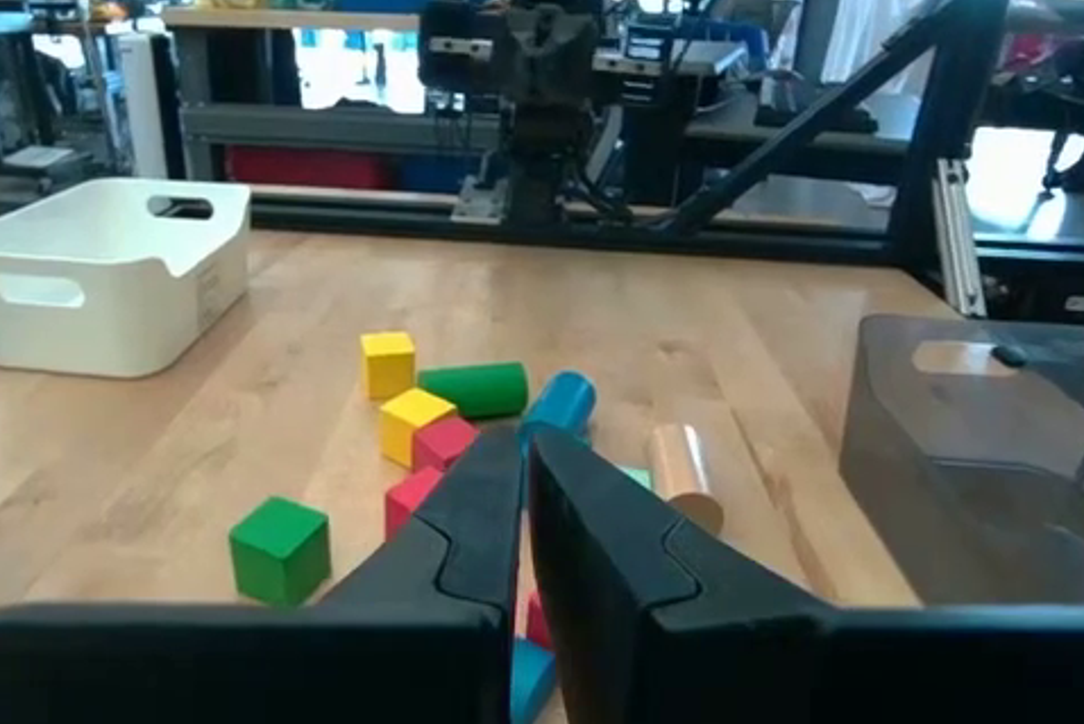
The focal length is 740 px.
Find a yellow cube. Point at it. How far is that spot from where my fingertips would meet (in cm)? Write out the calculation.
Where the fingertips would meet: pixel (521, 469), depth ≈ 11.0 cm
Yellow cube: pixel (413, 409), depth ≈ 38.7 cm
Ahead = object depth - fingertip depth = 38.7 - 11.0 = 27.7 cm
Right of the fingertips ≈ -3.1 cm
Down from the fingertips ≈ 1.7 cm
Distance = √(ahead² + right² + down²) = √(27.7² + (-3.1)² + 1.7²) = 27.9 cm
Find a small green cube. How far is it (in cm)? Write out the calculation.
Location: (282, 534)
Opposite edges: (232, 551), (329, 551)
Span in the image = 329 - 232 = 97 px
Actual span ≈ 3.9 cm
Depth = focal length × actual span / span in the image = 740 × 3.9 / 97 = 29.8 cm
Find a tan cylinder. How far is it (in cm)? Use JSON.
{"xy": [676, 448], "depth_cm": 36.4}
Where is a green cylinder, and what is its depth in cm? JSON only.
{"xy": [484, 389], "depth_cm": 42.4}
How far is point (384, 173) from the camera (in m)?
2.550
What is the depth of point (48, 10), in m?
4.031
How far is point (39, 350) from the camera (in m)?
0.462
